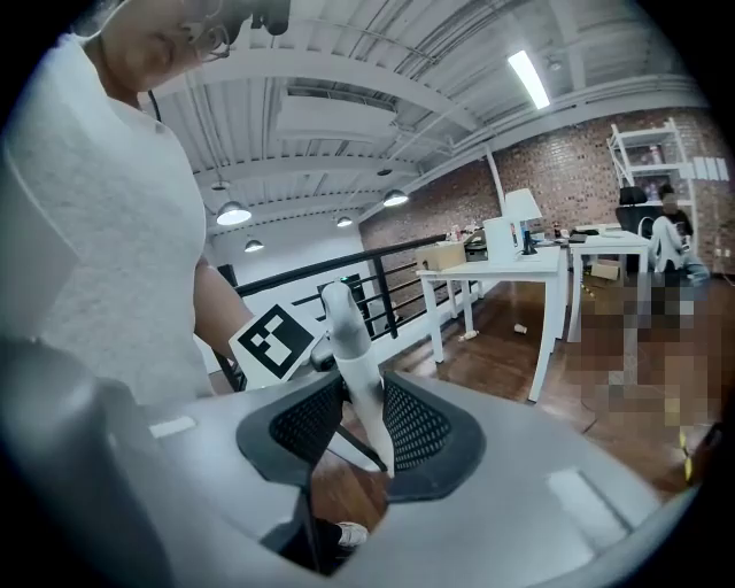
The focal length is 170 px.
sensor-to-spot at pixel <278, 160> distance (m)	2.53
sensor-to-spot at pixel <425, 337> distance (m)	1.80
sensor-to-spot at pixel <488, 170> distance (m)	2.69
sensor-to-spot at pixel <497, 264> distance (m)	0.77
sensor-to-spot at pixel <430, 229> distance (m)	4.54
